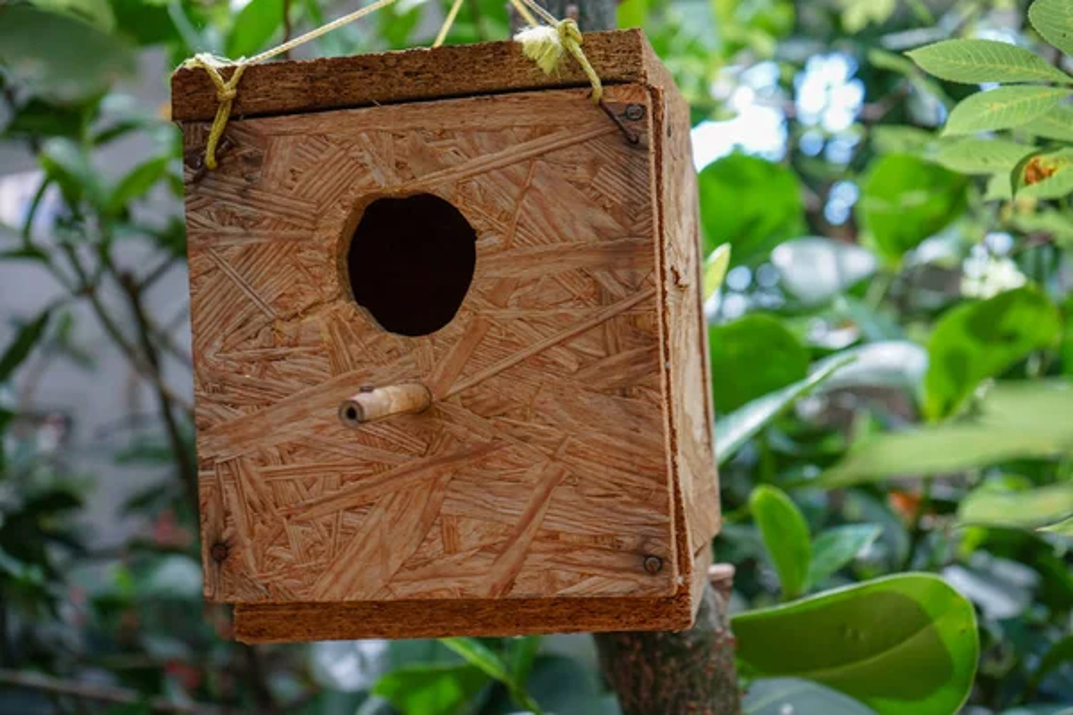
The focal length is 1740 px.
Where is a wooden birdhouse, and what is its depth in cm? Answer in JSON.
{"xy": [447, 347], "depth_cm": 57.0}
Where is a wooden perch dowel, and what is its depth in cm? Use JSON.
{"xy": [385, 403], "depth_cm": 52.5}
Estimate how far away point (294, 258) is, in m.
0.581
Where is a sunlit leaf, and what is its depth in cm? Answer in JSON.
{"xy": [984, 344], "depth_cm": 78.5}
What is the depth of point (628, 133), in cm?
55.3
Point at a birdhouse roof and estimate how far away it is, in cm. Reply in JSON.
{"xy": [408, 77], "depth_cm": 56.7}
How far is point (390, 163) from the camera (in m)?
0.572
